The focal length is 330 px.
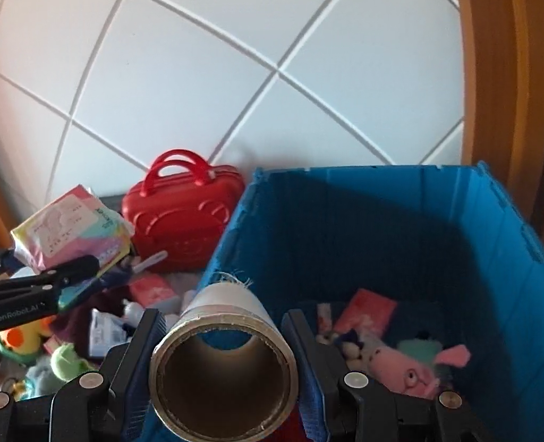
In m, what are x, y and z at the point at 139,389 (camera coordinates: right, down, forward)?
(-0.035, 0.046, 0.076)

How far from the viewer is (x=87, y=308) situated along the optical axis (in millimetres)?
577

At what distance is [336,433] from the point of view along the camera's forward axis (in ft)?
0.211

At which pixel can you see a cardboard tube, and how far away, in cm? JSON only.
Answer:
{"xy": [226, 379], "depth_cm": 12.4}

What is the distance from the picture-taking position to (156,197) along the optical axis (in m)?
0.700

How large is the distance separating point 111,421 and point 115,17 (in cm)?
85.8

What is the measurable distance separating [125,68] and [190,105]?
0.653 feet

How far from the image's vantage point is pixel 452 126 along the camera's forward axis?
2.344ft

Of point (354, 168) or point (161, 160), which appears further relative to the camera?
point (161, 160)

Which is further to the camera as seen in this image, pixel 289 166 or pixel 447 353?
pixel 289 166

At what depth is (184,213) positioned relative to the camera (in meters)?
0.707

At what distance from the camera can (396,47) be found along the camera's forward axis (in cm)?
63.3

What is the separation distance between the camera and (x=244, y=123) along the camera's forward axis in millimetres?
766

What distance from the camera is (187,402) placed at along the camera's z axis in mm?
100

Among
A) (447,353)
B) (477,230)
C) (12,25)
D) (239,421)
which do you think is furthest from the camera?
(12,25)

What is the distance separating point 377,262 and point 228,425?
0.559m

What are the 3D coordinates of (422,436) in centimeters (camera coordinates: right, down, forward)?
(4.2, 5.5, 6.6)

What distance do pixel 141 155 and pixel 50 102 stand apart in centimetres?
33.5
